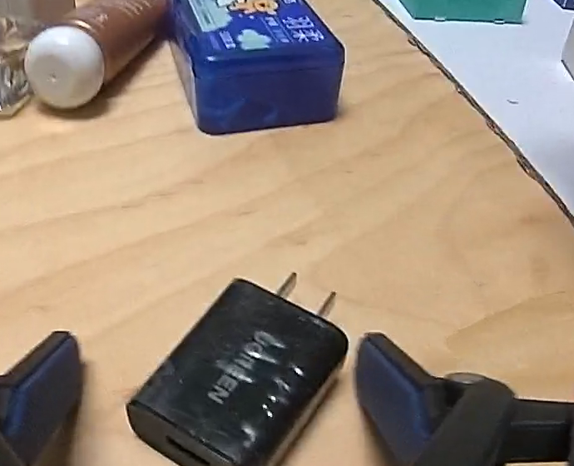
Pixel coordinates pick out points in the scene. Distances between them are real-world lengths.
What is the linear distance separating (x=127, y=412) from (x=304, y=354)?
0.044 metres

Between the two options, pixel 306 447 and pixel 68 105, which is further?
pixel 68 105

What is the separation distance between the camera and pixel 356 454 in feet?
0.488

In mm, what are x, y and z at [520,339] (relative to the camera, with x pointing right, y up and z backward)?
(72, -33, -179)

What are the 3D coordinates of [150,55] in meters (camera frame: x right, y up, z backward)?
(-0.063, 0.083, -0.277)

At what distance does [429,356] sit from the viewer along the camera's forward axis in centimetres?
17.3

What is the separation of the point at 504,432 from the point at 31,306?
0.137 m

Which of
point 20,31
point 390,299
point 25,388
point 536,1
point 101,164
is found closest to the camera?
point 25,388

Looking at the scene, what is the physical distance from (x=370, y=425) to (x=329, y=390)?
1.5 centimetres

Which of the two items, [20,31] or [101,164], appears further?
[20,31]

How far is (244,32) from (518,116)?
0.127 meters

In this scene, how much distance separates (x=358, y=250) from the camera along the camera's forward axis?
201 millimetres

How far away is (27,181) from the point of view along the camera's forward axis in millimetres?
210

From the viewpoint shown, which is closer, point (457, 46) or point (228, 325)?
point (228, 325)

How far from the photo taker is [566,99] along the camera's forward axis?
277mm

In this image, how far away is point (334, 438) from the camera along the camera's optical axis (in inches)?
5.97

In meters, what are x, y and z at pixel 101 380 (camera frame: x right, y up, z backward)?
(-0.049, -0.040, -0.158)

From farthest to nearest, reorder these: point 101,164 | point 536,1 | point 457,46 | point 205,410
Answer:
point 536,1 > point 457,46 > point 101,164 > point 205,410

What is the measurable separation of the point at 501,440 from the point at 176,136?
179 millimetres

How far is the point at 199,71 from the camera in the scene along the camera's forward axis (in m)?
0.219

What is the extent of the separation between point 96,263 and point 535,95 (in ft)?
0.701

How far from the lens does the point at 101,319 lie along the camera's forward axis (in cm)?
17.2

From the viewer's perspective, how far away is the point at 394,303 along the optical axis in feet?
0.610
